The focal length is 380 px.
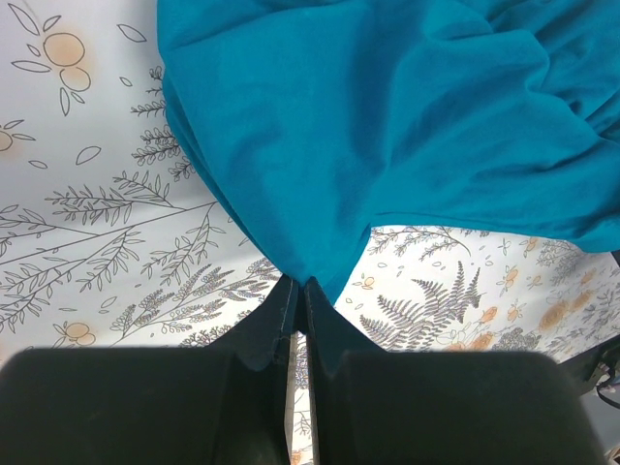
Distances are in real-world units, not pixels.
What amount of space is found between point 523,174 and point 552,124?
0.03 m

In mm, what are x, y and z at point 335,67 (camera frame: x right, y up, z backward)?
(15, 75, -169)

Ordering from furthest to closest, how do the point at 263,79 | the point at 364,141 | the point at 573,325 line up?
the point at 573,325, the point at 364,141, the point at 263,79

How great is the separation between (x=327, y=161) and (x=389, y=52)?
0.182 ft

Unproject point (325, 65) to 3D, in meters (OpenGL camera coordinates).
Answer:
(0.010, 0.075, -0.166)

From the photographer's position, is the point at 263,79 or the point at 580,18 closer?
the point at 263,79

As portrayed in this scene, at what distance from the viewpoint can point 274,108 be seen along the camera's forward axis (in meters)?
0.16

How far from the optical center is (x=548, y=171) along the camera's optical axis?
22.4 centimetres

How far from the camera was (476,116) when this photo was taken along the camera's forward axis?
195 mm

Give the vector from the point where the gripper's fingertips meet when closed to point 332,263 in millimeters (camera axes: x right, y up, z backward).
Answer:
(16, 5, -33)

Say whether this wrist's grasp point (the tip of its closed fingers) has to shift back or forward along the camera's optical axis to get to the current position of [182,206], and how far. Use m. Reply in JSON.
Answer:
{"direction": "forward", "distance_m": 0.032}

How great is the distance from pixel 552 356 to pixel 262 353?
0.52 m

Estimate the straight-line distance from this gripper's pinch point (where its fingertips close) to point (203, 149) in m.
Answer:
0.07

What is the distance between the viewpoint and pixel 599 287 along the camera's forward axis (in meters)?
0.42

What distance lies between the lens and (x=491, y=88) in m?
0.19

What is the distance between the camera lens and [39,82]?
0.14 meters

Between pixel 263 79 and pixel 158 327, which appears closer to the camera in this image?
pixel 263 79

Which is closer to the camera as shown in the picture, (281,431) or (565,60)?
(281,431)

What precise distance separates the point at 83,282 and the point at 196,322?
64 millimetres

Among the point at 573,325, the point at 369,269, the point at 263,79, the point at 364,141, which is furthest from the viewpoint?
the point at 573,325

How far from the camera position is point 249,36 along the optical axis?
0.477 ft

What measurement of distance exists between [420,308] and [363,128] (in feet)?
0.57

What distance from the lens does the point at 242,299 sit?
0.735ft

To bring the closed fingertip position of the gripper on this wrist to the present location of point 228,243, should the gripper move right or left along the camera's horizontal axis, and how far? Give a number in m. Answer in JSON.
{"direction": "left", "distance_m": 0.038}

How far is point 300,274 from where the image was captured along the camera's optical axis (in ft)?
0.51

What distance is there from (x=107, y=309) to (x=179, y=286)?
3.7 centimetres

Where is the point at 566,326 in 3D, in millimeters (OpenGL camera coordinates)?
(307, -106, -437)
